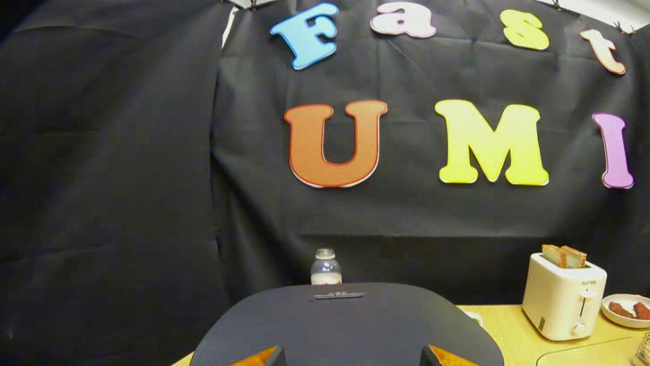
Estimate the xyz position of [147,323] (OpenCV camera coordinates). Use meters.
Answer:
(-0.521, 0.397, 0.595)

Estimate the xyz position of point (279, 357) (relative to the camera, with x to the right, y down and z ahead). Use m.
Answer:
(-0.028, 0.101, 0.122)

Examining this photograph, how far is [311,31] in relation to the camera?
3.026 ft

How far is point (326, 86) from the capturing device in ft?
2.883

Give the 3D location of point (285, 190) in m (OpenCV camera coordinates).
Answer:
(-0.117, 0.023, 0.848)

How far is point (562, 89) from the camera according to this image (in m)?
0.667

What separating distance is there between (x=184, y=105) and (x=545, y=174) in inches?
44.39

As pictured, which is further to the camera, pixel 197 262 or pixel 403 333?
pixel 197 262

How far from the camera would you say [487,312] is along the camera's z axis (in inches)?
20.45

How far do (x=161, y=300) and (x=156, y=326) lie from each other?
90mm

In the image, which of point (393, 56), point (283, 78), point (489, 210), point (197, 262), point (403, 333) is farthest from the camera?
point (283, 78)

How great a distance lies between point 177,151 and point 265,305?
724 mm

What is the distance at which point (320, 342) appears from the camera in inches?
6.42

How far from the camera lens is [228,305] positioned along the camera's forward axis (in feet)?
2.661

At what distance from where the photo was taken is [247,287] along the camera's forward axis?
85.4 cm

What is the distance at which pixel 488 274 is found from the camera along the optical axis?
67.4 cm

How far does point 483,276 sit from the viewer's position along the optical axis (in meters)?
0.678

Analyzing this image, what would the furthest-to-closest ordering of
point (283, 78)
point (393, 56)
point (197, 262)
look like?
point (283, 78)
point (393, 56)
point (197, 262)

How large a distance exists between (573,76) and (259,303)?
3.773 feet

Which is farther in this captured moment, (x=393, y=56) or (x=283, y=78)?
(x=283, y=78)

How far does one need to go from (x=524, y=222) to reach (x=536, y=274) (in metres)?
0.257

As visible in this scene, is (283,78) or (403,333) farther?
(283,78)

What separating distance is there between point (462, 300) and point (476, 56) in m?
0.895
